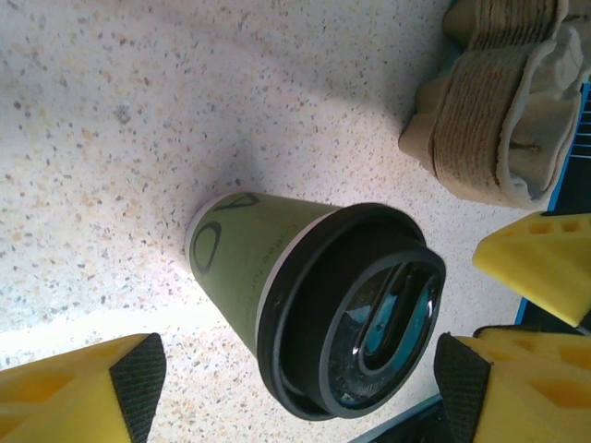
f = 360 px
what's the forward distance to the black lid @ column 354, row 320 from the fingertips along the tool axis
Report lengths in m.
Around 0.026m to go.

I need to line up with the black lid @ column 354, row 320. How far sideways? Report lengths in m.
Looks like 0.018m to the right.

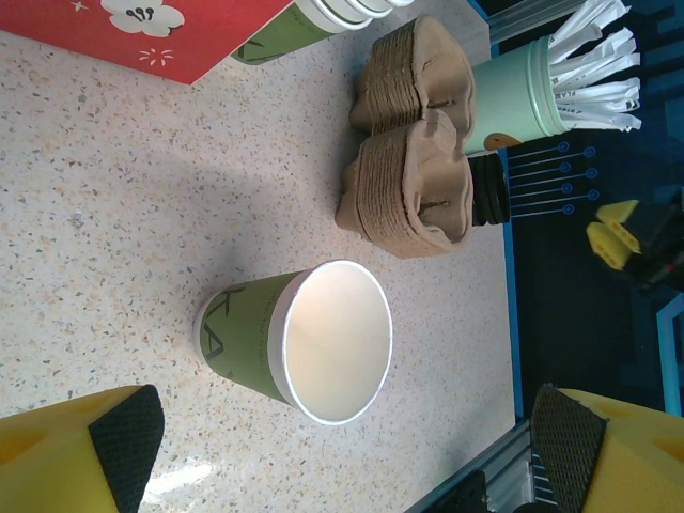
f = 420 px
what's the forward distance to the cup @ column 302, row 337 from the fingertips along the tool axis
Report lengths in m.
Around 0.163m to go.

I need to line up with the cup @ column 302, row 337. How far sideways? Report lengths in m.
Looks like 0.031m to the left.

